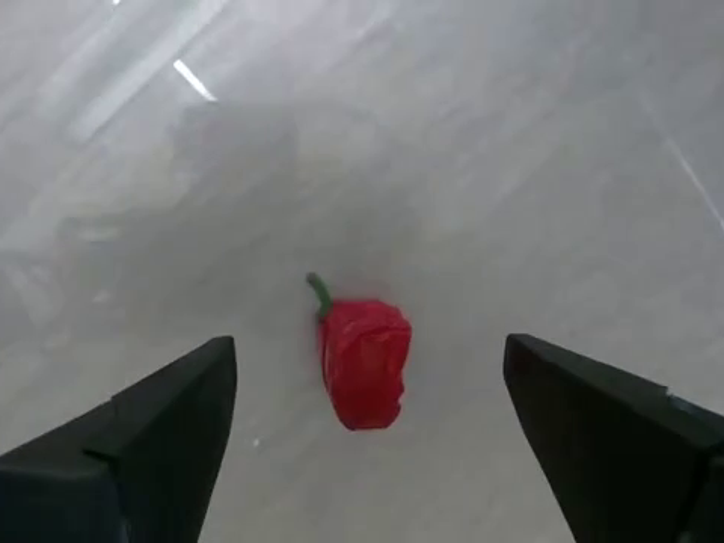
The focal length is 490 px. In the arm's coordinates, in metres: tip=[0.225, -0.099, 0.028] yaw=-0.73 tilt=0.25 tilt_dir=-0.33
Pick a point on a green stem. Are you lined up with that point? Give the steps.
Green stem: pixel (323, 296)
Where the gripper would land: (348, 336)
Error right in the image ≈ -0.002 m
Error up in the image ≈ 0.005 m
Image right, in the arm's axes = (cos(yaw), sin(yaw)) = (cos(-0.73), sin(-0.73)) = (0.745, -0.667)
Image up, in the arm's axes = (-sin(yaw), cos(yaw)) = (0.667, 0.745)
Move = error right · image right + error up · image up = -0.002 · (0.745, -0.667) + 0.005 · (0.667, 0.745) = (0.002, 0.005) m
Target = tip + move = (0.225, -0.099) + (0.002, 0.005) = (0.227, -0.094) m
Length of the move = √(0.002² + 0.005²) = 0.005 m
Lined up (within 0.02 m)? 0.005 < 0.02, so yes
